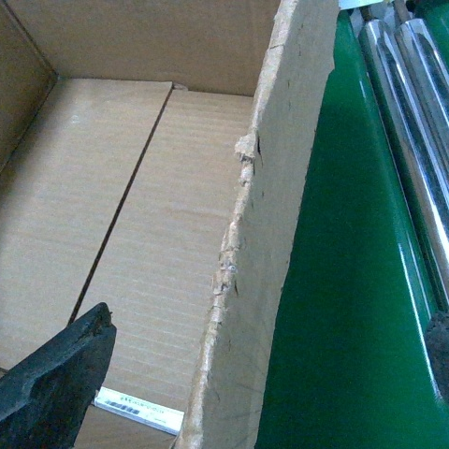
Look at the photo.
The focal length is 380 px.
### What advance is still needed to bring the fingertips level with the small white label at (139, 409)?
0.082 meters

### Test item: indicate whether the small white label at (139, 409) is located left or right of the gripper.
Left

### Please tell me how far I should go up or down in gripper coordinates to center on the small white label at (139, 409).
Down by 0.161 meters

